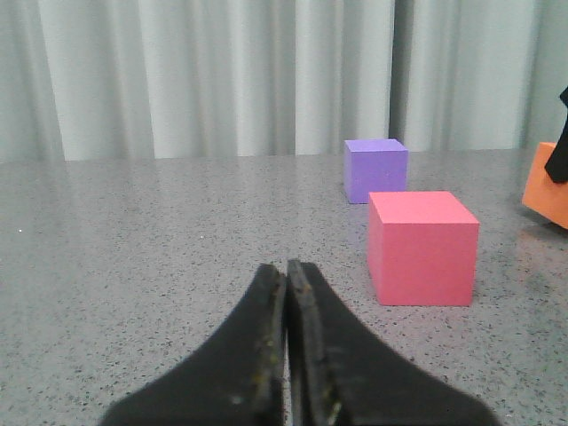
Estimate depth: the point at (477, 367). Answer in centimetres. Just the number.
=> 23.8
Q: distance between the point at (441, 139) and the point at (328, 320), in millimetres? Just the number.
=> 697
